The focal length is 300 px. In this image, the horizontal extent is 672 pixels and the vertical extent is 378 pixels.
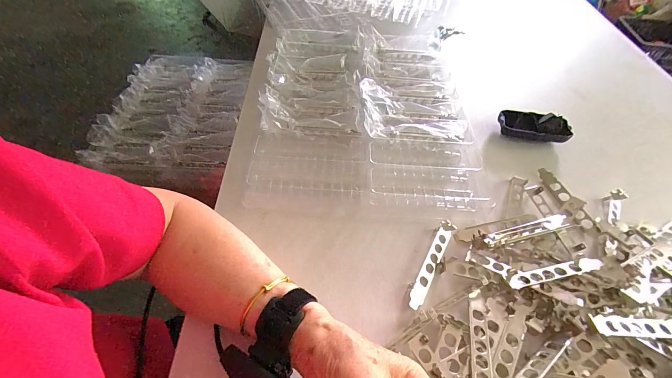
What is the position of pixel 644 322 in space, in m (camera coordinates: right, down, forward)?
(0.321, 0.139, 0.313)

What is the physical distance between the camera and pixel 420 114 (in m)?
0.51

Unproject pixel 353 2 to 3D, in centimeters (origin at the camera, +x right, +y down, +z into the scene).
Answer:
(3.9, -42.2, 68.0)

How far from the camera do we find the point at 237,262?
0.29 metres

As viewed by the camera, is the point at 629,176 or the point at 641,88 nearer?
the point at 629,176

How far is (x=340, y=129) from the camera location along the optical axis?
467mm

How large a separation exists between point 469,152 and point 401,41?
28.1cm

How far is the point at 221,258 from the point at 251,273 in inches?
1.32

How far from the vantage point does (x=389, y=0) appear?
25.82 inches

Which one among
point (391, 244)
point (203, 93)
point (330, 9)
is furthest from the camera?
point (203, 93)

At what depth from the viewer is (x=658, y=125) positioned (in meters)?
0.55

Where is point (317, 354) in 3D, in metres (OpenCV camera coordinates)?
(-0.015, 0.131, 0.238)

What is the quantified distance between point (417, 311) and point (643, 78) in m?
0.74

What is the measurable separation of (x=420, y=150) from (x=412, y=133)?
32 millimetres

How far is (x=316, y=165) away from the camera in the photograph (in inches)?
17.33

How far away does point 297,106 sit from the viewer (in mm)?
494

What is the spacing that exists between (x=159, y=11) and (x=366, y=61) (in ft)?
7.13

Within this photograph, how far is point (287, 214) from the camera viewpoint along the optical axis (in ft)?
1.34

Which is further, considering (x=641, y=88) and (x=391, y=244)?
(x=641, y=88)

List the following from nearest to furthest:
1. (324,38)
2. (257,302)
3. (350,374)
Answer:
(350,374)
(257,302)
(324,38)

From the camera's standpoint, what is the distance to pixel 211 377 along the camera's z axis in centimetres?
29.0

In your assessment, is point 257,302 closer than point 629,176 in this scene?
Yes

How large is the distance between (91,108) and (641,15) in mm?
2640
